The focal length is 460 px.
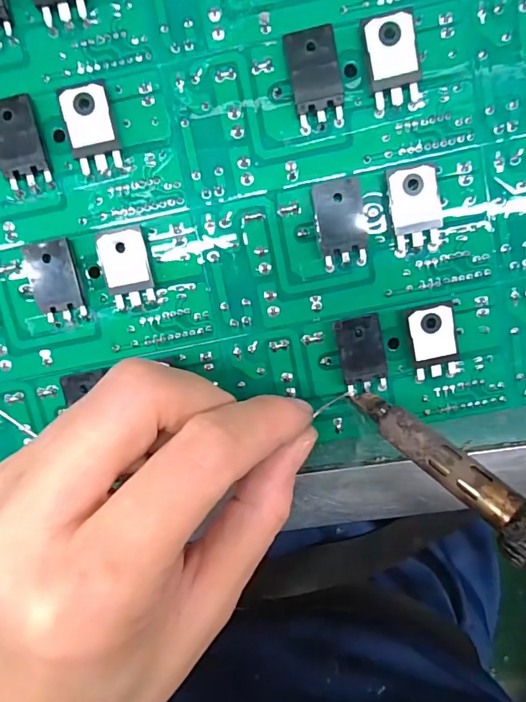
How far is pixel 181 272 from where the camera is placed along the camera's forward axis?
154 mm

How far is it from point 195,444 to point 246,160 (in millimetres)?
94

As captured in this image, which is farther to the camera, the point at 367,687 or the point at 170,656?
the point at 367,687

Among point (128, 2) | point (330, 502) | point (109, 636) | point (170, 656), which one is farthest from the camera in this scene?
point (330, 502)

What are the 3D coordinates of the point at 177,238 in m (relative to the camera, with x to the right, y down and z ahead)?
(-0.029, -0.037, 0.152)

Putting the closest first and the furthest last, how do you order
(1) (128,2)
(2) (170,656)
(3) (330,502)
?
(2) (170,656)
(1) (128,2)
(3) (330,502)

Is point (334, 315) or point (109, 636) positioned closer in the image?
point (109, 636)

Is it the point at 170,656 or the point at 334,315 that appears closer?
the point at 170,656

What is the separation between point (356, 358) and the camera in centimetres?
15.3

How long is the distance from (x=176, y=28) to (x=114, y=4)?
20 millimetres

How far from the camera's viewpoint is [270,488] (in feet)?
0.431

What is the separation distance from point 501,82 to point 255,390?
0.126 m

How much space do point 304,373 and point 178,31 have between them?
11.6 centimetres

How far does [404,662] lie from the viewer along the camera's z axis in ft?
0.723

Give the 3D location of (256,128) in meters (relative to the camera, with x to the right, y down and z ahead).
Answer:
(-0.002, -0.071, 0.147)

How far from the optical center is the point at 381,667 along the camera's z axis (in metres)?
0.211

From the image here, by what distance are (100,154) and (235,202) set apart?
0.148ft

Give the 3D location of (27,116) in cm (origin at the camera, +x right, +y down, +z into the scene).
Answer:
(-7.3, -7.2, 14.1)

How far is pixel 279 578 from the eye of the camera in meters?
0.264

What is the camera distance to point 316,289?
155 mm

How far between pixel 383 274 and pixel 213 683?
176mm

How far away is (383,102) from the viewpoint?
0.469ft

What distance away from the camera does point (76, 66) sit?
14.4 cm
